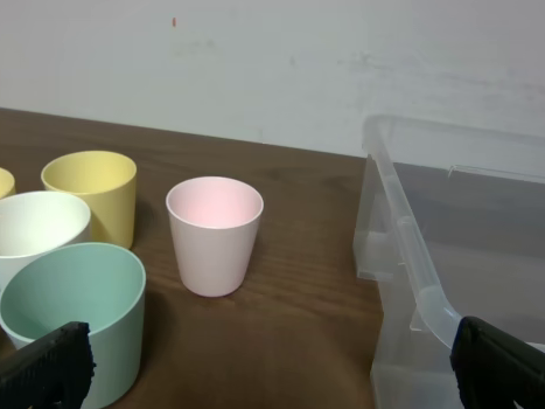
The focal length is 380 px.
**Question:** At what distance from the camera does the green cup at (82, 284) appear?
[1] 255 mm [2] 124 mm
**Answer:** 1

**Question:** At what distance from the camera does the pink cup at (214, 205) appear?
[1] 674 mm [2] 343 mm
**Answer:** 2

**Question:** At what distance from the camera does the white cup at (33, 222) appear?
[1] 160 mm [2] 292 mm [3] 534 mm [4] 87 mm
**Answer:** 2

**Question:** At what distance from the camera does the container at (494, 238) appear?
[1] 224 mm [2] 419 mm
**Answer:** 2

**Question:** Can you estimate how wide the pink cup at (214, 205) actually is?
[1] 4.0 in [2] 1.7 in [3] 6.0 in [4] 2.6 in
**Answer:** 4

